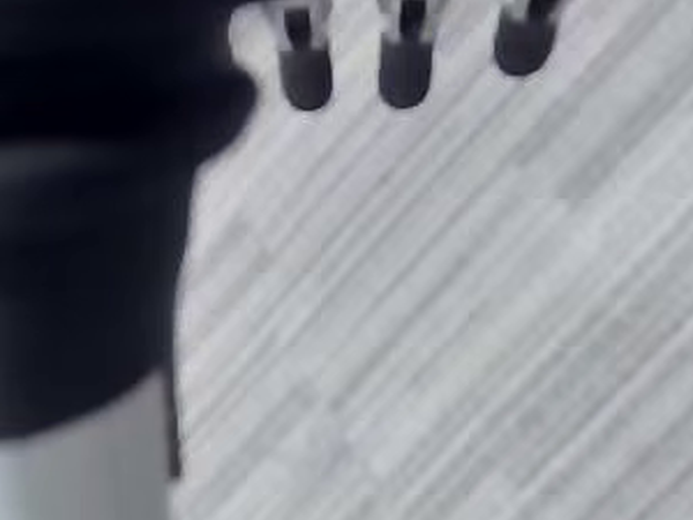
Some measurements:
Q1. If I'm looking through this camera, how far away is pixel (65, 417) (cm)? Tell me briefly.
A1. The camera is 6.2cm from pixel (65, 417).

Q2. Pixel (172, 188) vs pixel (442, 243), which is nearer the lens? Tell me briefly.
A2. Pixel (172, 188) is closer.

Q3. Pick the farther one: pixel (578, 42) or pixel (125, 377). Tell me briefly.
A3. Probably pixel (578, 42).

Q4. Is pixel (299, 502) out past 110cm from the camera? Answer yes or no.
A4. no

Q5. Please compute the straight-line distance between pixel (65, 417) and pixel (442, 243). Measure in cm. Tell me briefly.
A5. Looks like 66.6cm.

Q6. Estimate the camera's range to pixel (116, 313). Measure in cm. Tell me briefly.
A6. Estimated at 6.1cm.

